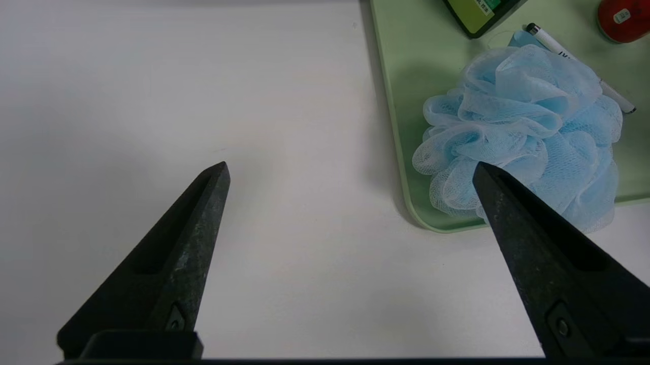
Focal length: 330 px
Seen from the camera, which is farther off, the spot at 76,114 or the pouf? The spot at 76,114.
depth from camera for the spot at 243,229 Approximately 26.5 centimeters.
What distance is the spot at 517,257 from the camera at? Approximately 9.2 centimeters.
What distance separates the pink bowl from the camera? I'd need a view that shows the pink bowl, and this one doesn't.
